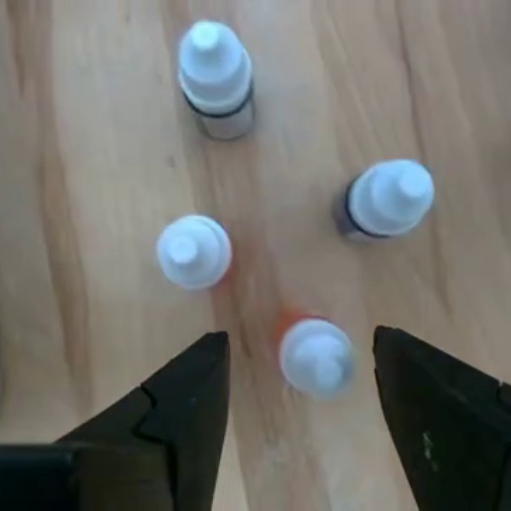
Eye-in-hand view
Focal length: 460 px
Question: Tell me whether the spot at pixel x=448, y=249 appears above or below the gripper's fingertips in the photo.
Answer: Above.

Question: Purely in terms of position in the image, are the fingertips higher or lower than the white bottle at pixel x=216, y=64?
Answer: Lower.

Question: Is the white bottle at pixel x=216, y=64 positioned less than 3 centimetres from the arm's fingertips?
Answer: No.

